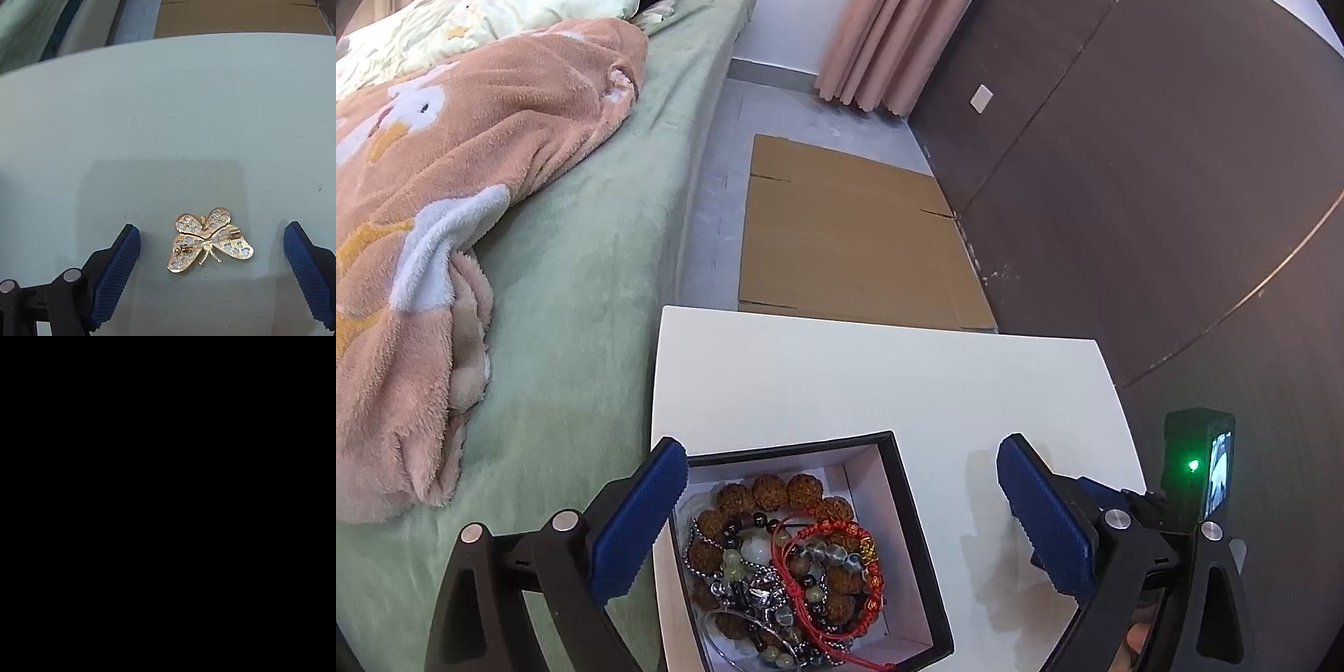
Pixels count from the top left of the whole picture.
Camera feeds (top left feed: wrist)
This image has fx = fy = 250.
[request] Along the viewing direction, how far away is the white table at (211,110)?
1: 27.6 cm
2: 14.4 cm
[reply] 2
[request] checking depth order, the spot at pixel (206,15) or the gold butterfly brooch at (210,239) nearer the camera?
1: the spot at pixel (206,15)
2: the gold butterfly brooch at (210,239)
[reply] 2
[request] How far apart, point to point, are the gold butterfly brooch at (210,239) and the spot at pixel (206,15)?
1: 45.4 cm
2: 92.8 cm
3: 22.2 cm
[reply] 2
[request] Work out how far the white table at (211,110) is from the spot at pixel (7,159).
1: 9.7 cm
2: 15.4 cm
[reply] 2
